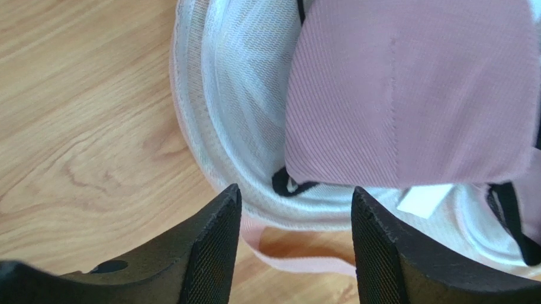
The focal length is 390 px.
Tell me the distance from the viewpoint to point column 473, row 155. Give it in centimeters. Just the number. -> 17.7
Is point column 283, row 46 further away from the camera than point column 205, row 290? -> yes
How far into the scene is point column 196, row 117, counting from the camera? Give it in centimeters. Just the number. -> 18.0
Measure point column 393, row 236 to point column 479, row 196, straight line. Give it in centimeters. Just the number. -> 16.8
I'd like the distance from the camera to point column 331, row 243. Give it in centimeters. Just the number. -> 24.6
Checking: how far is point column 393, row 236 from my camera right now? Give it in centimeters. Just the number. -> 9.3
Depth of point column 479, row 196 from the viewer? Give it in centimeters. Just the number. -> 22.8
